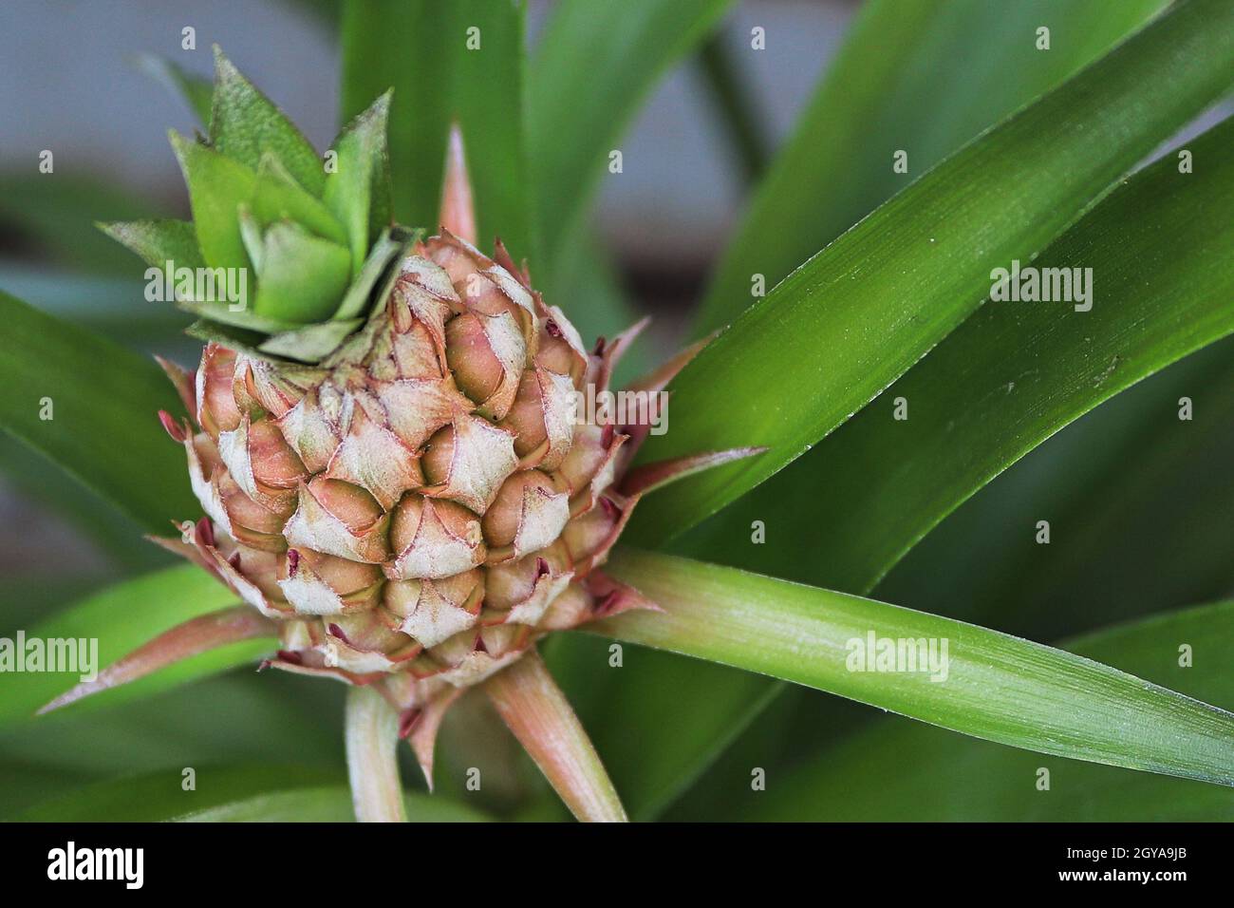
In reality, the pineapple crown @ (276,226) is 5.1 cm wide.
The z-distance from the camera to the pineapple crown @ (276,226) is 23.9 cm.
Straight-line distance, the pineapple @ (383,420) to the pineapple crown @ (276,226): 3.5 cm.
